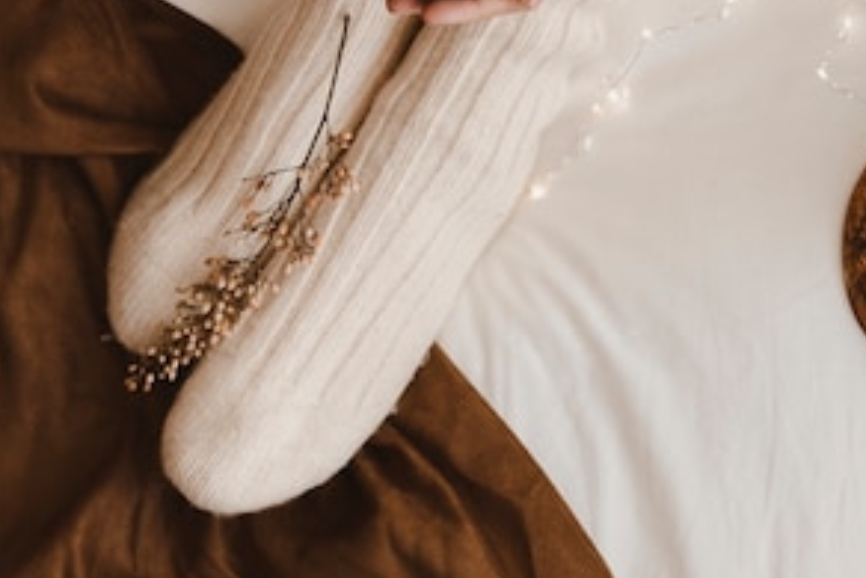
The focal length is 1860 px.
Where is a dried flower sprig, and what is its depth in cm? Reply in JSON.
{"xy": [265, 256], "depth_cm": 87.7}
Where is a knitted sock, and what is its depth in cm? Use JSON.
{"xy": [395, 238], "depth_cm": 87.2}
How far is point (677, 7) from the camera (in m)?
0.916
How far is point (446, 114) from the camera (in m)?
0.870
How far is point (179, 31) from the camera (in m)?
0.921
